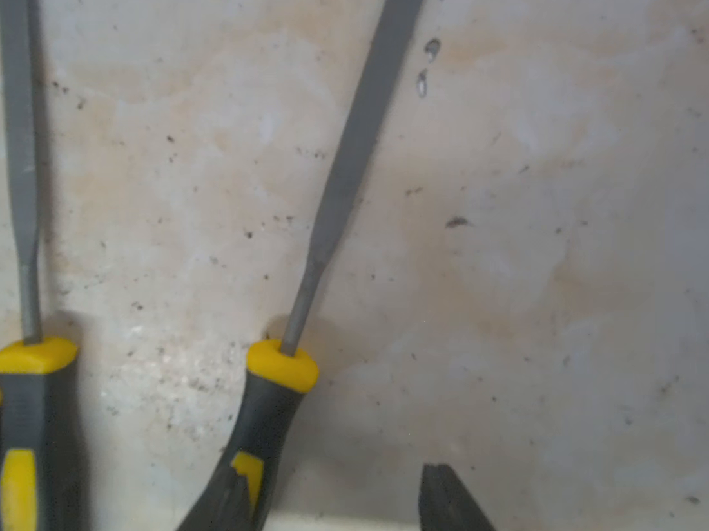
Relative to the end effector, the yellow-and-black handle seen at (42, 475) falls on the left.
